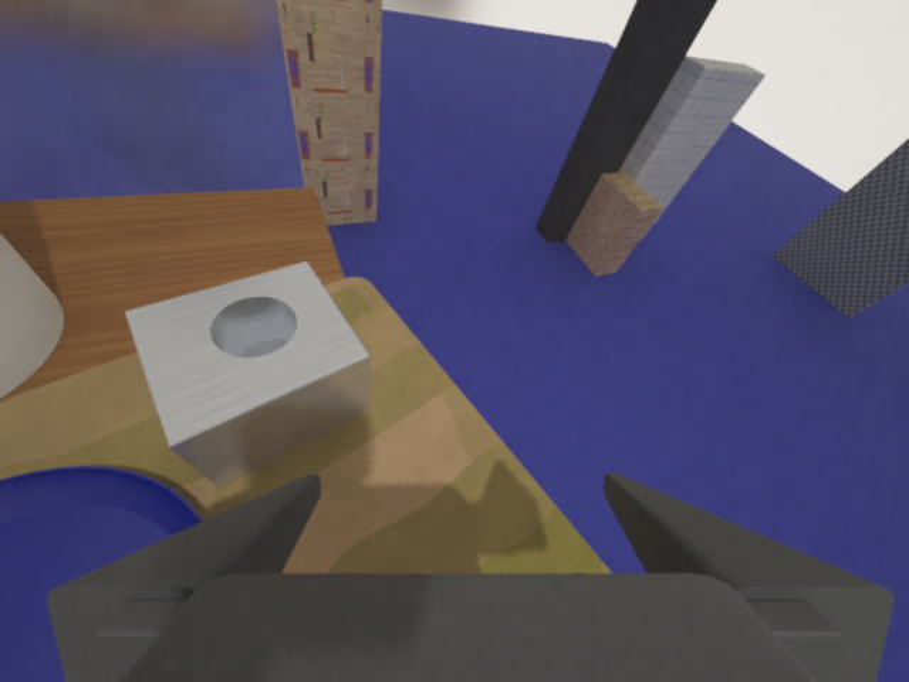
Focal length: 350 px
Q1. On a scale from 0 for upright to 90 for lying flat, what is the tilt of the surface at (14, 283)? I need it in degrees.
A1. 3 degrees.

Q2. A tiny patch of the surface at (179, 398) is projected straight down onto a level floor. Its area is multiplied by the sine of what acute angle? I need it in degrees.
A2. 90 degrees.

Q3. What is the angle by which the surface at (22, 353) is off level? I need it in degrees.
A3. 87 degrees.

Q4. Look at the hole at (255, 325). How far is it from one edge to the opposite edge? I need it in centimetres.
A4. 4 centimetres.

